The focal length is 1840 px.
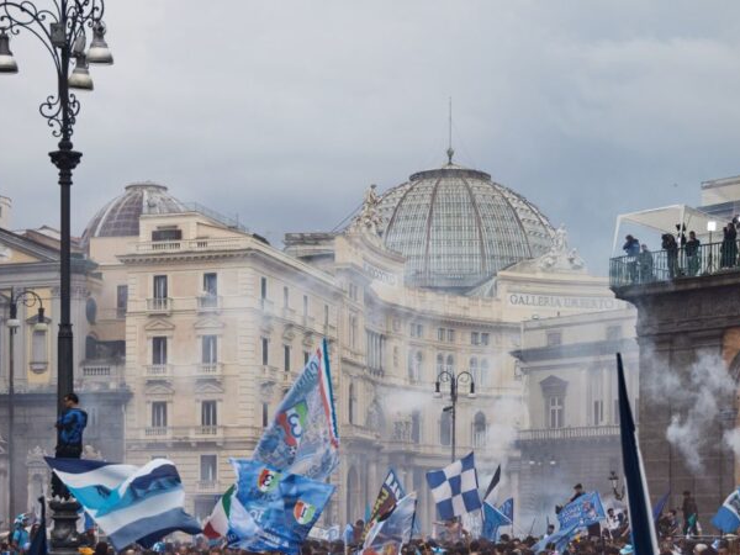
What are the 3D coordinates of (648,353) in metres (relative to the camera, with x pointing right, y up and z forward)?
(6.45, -1.76, 42.79)

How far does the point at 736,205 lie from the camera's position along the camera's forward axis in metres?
58.7

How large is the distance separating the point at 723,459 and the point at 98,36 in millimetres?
20200

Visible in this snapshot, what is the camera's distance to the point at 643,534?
13120 mm

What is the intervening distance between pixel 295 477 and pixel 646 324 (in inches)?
747

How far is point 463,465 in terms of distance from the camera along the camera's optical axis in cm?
3785

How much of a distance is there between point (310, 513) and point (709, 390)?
728 inches

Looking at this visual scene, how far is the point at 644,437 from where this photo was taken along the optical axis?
43066 millimetres

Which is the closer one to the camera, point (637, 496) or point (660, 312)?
point (637, 496)

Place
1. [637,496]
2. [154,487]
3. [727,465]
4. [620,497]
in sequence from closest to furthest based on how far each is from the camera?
[637,496] → [154,487] → [727,465] → [620,497]

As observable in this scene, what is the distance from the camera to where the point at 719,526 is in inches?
1242

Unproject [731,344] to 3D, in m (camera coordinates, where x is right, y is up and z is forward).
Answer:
(8.05, -1.49, 41.04)

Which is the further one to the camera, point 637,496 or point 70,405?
point 70,405

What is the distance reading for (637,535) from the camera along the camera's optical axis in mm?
13159

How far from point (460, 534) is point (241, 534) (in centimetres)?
1896

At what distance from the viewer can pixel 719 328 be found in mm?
41105

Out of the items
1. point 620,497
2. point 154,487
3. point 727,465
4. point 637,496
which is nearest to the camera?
point 637,496

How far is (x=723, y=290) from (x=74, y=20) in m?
19.9

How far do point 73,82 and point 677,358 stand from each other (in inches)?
801

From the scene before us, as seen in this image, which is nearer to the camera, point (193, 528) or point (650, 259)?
point (193, 528)

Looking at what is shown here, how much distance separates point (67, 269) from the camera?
2543 centimetres

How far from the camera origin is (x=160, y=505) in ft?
75.0

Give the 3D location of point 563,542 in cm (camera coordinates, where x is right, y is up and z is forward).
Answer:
(344, -472, 3293)
